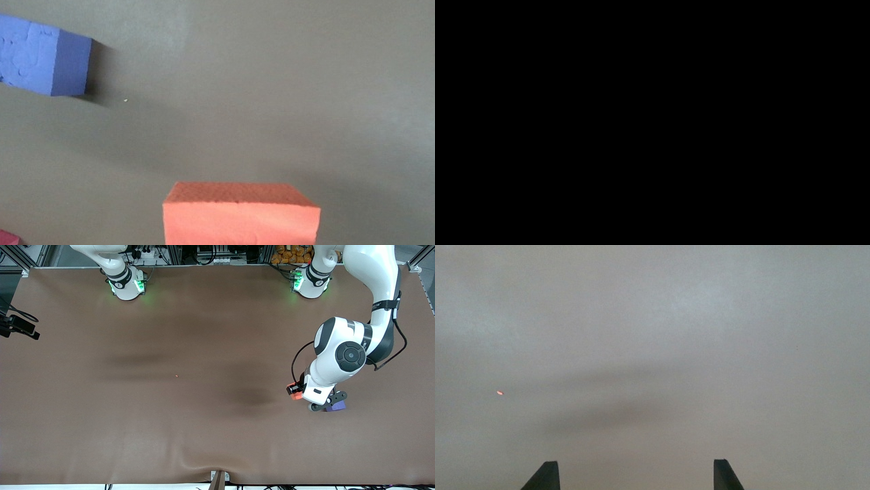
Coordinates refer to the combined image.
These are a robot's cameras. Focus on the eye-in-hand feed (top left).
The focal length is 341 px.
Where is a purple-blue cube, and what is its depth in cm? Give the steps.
Location: (37, 55)
Edge pixels: (27, 90), (43, 25)
Span in pixels = sqrt((43 - 27)**2 + (90 - 25)**2) = 67 px
Physical span ~ 5.8 cm
Distance from the camera = focal length * physical span / span in pixels = 341 * 5.8 / 67 = 29.5 cm
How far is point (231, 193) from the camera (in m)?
0.144
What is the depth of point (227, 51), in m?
0.346
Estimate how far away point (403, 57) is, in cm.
34.3
